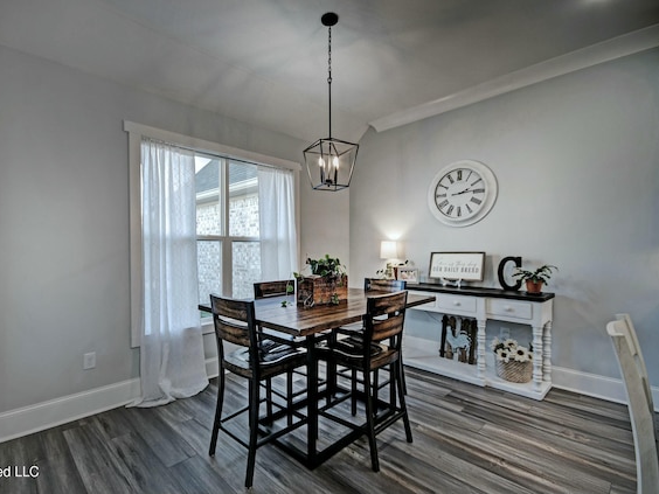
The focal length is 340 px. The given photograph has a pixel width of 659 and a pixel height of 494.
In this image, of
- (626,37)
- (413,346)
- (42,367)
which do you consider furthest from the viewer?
(413,346)

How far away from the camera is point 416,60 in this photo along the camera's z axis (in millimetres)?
3129

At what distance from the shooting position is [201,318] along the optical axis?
335cm

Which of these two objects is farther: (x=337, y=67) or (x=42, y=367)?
(x=337, y=67)

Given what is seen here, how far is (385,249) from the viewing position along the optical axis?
14.1ft

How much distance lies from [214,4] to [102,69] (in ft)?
3.66

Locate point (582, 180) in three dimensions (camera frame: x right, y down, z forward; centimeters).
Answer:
(226, -60, 317)

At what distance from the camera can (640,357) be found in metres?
1.58

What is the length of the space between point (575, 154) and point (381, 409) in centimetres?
284

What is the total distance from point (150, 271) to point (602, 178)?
4.04 meters

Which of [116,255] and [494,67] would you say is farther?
[494,67]

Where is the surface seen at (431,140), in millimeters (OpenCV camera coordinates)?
(1204, -1263, 4095)

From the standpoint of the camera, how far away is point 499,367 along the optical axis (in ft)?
10.8

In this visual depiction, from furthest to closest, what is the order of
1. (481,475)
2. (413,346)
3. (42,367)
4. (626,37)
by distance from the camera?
(413,346) → (626,37) → (42,367) → (481,475)

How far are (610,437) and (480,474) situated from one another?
1127 millimetres

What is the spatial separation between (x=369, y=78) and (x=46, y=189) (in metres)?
3.00

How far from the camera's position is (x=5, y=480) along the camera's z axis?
6.02 ft

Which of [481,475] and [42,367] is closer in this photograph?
[481,475]

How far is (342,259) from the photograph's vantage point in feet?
16.1

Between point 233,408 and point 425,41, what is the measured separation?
11.2ft

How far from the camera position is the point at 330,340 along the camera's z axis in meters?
2.71

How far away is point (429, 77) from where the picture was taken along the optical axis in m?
3.43

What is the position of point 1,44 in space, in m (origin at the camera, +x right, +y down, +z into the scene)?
(-2.26, -1.39, 2.22)
